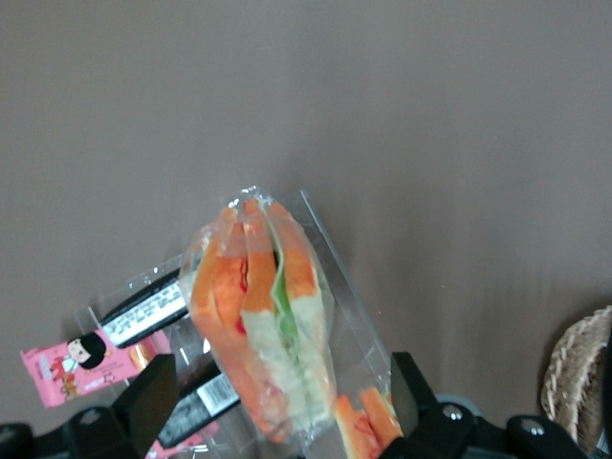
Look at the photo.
Query: Guess how far the surface at (461, 313) is from the lens. [cm] No need to be exact. Reply in plain English.
Result: The camera is 39 centimetres from the surface at (461, 313).
Query: How far does the camera sit from the surface at (464, 281) in cm? No need to be exact. Reply in plain English.
Result: The surface at (464, 281) sits about 40 centimetres away.
Query: What's the distance from my viewpoint to the sandwich near (262, 324) in cm? No need to be exact. Reply in plain English.
Result: The camera is 15 centimetres from the sandwich near (262, 324).
